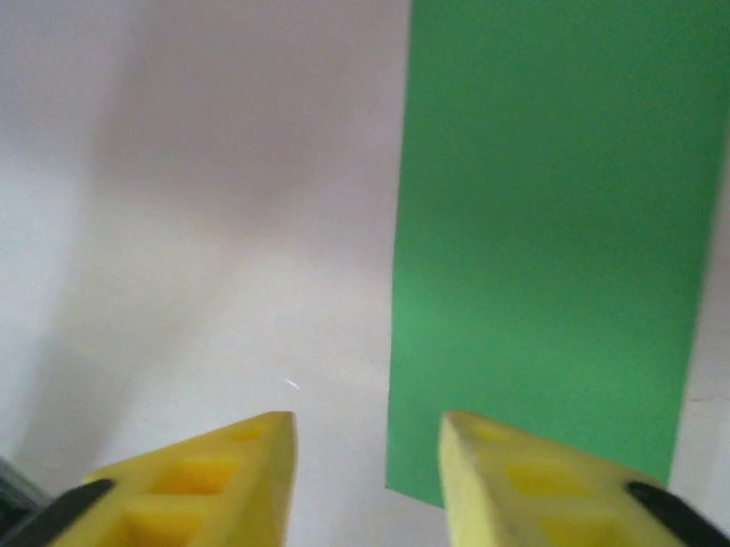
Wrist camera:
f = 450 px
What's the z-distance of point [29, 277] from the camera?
29.4cm

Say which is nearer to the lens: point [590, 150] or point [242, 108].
point [590, 150]

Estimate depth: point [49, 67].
25.5cm

